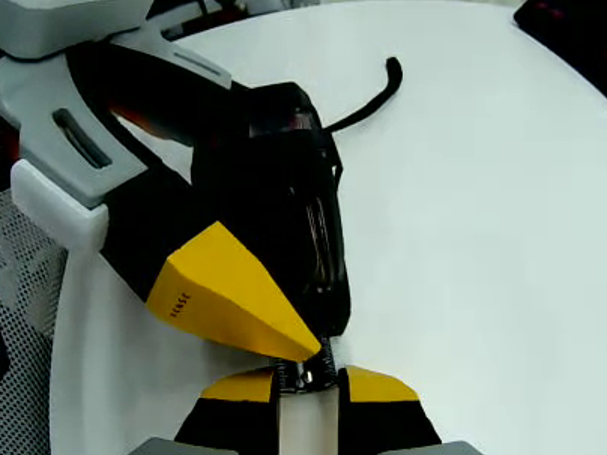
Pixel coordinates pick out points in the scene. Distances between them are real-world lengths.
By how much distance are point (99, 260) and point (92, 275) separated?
0.01 m

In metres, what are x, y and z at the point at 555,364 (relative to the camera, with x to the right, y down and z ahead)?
(0.123, 0.070, 0.110)

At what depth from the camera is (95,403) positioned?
0.13 metres

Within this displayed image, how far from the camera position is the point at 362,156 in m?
0.20

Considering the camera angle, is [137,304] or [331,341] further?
[137,304]

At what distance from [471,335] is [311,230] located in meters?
0.10

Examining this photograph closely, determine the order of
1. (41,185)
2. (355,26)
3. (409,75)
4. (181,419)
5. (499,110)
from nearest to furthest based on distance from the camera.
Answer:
(41,185) → (181,419) → (499,110) → (409,75) → (355,26)

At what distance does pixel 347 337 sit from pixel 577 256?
0.475 feet

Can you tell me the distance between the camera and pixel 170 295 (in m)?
0.08

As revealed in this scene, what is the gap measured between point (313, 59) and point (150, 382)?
29.5 cm

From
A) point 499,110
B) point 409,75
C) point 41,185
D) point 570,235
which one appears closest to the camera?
point 41,185

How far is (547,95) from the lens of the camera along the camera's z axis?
0.706 ft

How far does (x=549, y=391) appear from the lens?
0.10 m

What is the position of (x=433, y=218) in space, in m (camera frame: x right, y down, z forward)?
(0.071, -0.004, 0.165)

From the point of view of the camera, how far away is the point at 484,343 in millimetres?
125

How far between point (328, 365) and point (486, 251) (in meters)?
0.10

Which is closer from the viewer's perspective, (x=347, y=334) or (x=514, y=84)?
(x=347, y=334)

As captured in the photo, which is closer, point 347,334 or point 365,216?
point 347,334

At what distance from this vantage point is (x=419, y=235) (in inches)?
6.34

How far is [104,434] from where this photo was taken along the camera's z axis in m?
0.12

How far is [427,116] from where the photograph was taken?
0.21 metres

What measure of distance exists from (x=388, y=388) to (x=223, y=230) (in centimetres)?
6.9

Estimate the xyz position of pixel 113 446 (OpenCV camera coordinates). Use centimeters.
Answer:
(-9.9, 11.6, 11.4)
